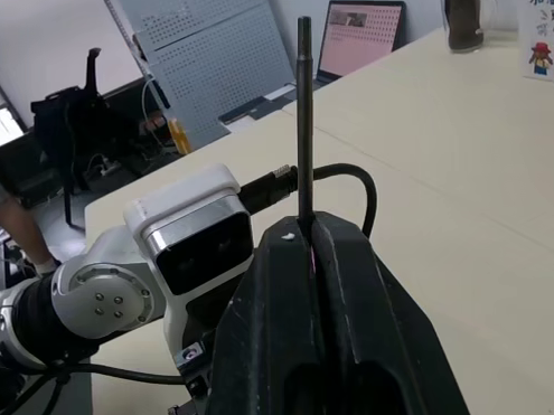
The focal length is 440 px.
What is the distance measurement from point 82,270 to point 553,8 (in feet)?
1.90

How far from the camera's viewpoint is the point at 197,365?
0.19 meters

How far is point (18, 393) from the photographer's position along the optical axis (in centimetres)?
29.7

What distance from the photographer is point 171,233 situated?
166 millimetres

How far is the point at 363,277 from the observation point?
0.234 ft

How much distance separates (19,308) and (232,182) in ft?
0.65

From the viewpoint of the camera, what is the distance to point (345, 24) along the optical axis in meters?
1.12

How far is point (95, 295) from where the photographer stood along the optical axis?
0.26 metres

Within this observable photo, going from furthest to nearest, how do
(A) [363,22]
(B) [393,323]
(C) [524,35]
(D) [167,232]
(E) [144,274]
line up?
1. (A) [363,22]
2. (C) [524,35]
3. (E) [144,274]
4. (D) [167,232]
5. (B) [393,323]

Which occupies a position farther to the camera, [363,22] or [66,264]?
[363,22]

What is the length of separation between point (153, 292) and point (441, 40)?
2.477 feet

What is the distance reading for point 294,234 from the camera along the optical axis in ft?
0.27

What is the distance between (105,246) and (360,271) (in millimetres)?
231

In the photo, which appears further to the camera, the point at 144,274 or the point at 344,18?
the point at 344,18

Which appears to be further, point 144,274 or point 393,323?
point 144,274

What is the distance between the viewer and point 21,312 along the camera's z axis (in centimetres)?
28.0

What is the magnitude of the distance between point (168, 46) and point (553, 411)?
1426 millimetres

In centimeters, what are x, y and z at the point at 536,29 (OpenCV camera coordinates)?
(32.6, -22.4, 55.0)

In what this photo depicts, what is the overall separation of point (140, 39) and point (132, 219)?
1393mm

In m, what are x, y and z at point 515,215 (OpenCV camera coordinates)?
(0.216, 0.007, 0.404)

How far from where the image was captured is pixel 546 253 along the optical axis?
360 millimetres

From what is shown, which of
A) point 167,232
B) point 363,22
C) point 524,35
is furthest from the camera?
point 363,22

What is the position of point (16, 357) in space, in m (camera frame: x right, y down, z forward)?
(-0.168, 0.097, 0.280)
